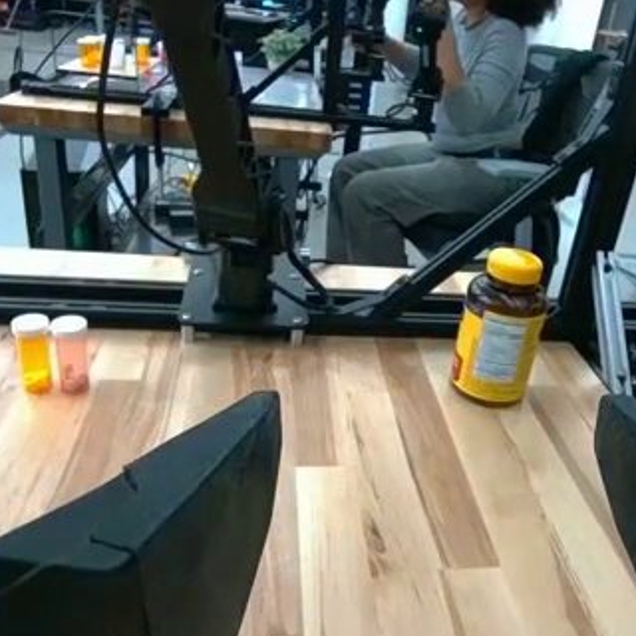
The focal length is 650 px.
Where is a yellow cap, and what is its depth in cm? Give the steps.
Pixel: (515, 267)
Edge pixels: (487, 261), (542, 272)
Apparent size = √((542 - 487)² + (272 - 261)²) = 56 px
True size ≈ 4.7 cm
Distance from the camera = focal length × true size / apparent size = 650 × 4.7 / 56 = 54.6 cm
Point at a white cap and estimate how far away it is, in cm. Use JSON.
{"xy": [28, 324], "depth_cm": 51.7}
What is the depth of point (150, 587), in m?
0.060
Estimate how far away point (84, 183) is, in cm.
190.4
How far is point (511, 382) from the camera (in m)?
0.583
